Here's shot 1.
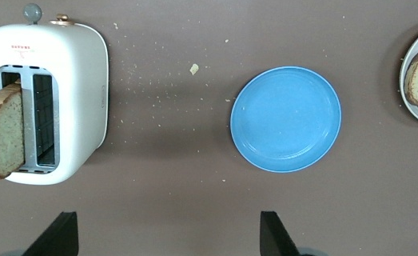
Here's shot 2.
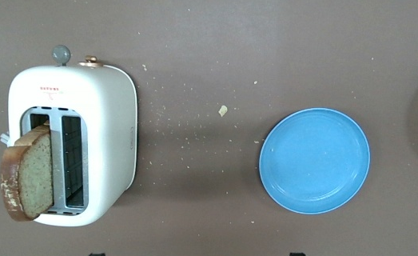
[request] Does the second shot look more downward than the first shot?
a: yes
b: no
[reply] b
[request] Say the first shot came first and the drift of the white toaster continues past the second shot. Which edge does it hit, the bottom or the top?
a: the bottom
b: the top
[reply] a
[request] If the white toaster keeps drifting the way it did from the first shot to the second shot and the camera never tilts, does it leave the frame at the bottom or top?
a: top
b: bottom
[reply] b
